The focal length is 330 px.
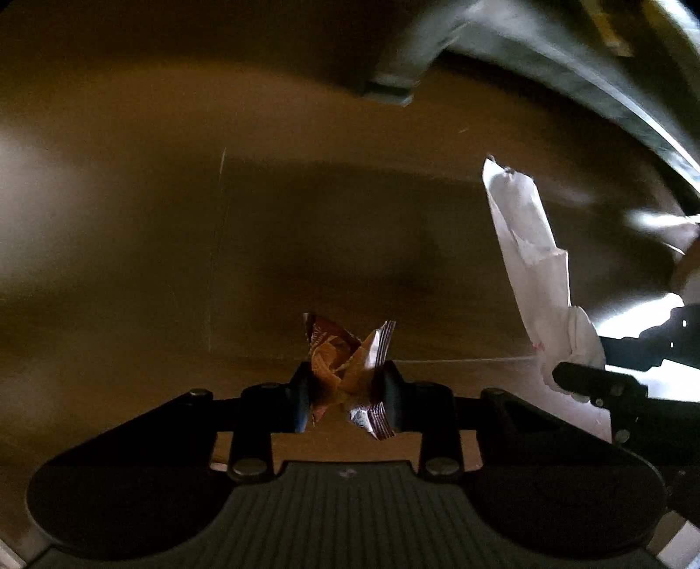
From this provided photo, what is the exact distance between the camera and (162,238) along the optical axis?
0.198 meters

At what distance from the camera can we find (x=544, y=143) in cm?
22.9

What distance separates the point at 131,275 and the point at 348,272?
154mm

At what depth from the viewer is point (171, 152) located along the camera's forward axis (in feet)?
0.632

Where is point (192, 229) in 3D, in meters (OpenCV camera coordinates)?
(-0.102, -0.042, 0.200)

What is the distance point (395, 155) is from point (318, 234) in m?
0.079

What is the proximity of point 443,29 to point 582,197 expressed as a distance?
0.210 metres

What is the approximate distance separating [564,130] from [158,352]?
394 mm

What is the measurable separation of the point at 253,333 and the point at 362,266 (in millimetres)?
85

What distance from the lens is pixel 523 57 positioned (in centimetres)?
14.8

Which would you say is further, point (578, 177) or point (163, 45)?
point (578, 177)

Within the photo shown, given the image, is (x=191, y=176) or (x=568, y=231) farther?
(x=568, y=231)

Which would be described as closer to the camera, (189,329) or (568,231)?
(189,329)

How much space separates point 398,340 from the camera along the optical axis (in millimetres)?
226

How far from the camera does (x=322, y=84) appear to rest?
20.2 cm

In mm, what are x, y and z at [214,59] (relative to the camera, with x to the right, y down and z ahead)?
(-99, -177, 189)

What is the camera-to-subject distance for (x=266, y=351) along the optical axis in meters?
0.214

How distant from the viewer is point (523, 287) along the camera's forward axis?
0.462 feet

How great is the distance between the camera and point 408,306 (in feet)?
0.737

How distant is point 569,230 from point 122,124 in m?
0.383

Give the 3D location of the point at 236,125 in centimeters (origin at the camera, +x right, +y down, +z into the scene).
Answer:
(-7.4, -11.5, 19.8)
